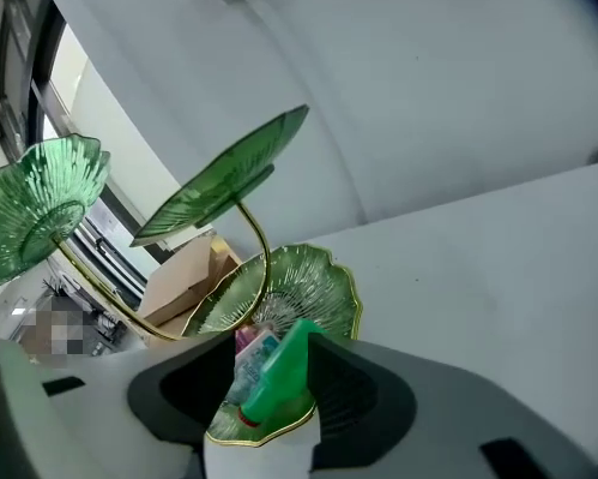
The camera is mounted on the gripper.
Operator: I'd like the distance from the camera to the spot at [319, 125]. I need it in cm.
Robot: Roughly 29.8 cm.
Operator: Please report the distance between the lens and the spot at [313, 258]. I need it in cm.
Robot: Maybe 23.2 cm.
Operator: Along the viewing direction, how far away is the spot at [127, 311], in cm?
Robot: The depth is 11.4 cm.
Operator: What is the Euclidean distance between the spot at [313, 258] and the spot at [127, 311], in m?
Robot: Roughly 0.214 m in a straight line.
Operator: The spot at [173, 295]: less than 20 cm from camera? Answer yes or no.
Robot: no
